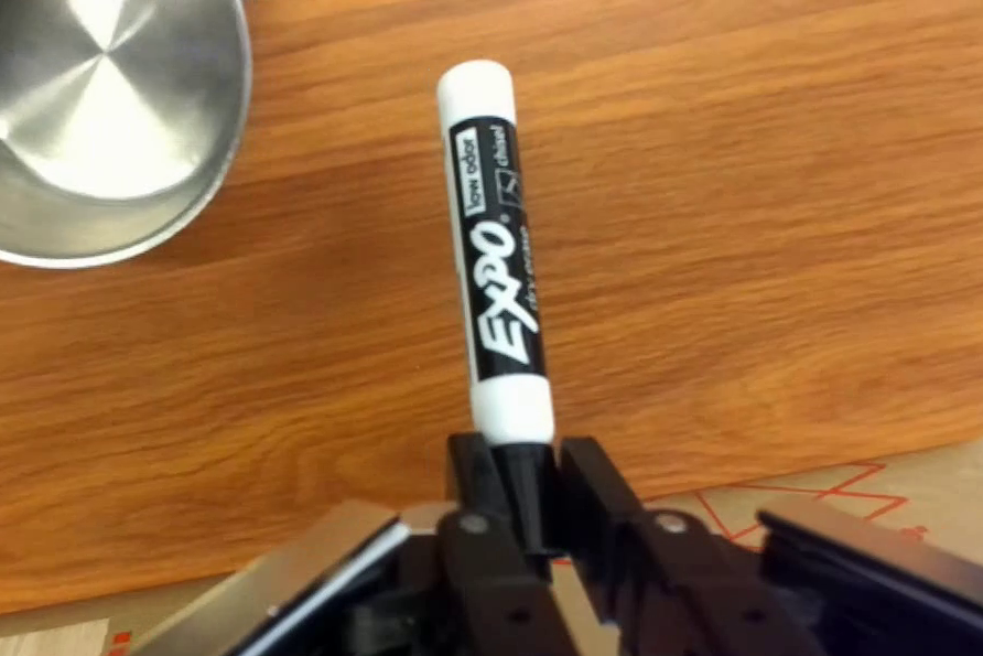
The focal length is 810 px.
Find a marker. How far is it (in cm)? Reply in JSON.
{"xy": [509, 393], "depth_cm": 16.8}
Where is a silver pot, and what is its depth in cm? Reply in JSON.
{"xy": [44, 114], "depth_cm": 24.4}
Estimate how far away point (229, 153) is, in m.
0.193
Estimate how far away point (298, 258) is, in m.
0.281
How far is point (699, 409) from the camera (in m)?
0.320
